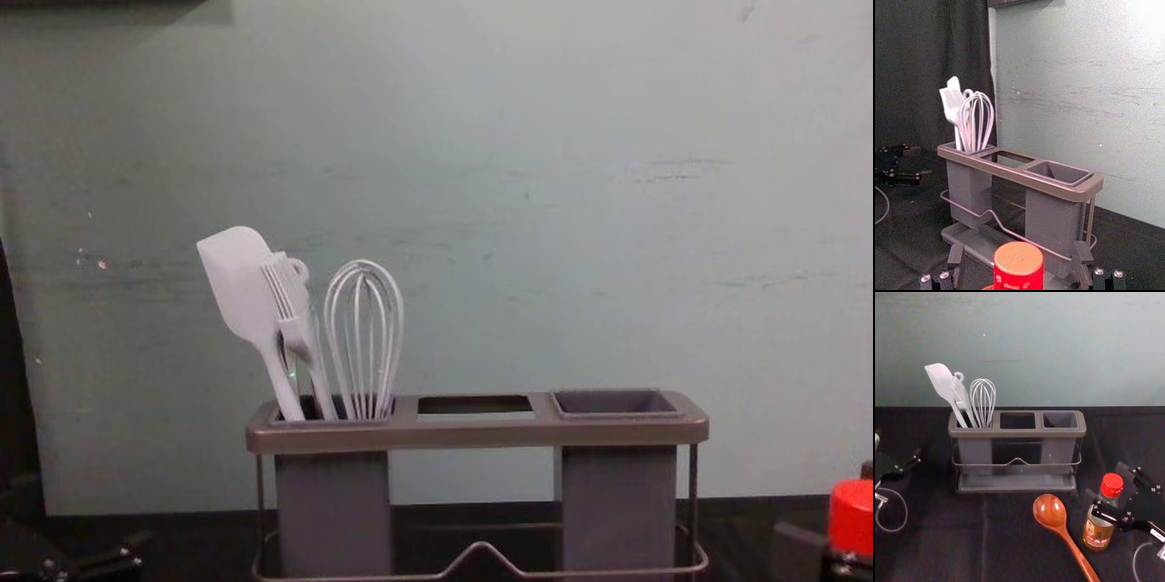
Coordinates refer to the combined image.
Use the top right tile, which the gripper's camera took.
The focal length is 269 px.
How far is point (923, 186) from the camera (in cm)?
64.2
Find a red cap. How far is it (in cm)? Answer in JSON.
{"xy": [1017, 273], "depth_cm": 13.9}
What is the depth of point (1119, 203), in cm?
82.0
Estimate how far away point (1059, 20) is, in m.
0.798
